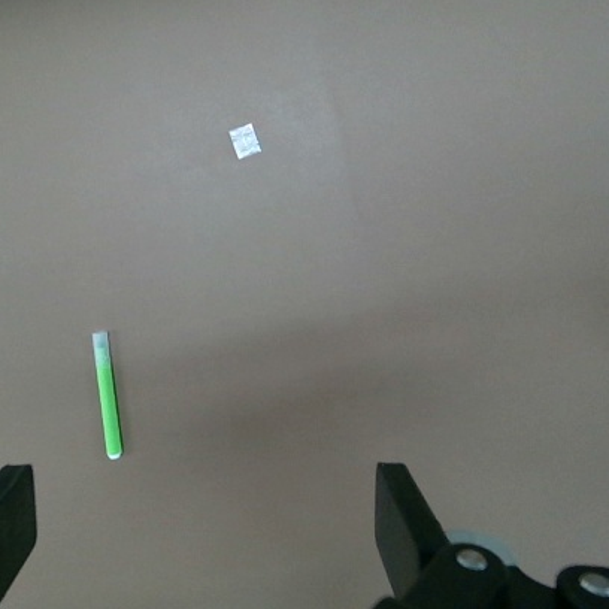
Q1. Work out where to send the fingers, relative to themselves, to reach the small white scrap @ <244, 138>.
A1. 1.0 centimetres right / 14.4 centimetres up / 42.4 centimetres forward

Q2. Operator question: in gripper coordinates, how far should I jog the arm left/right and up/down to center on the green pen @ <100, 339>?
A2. 13.6 centimetres left / 5.9 centimetres down

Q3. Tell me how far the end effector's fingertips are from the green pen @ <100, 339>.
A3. Around 44.7 centimetres

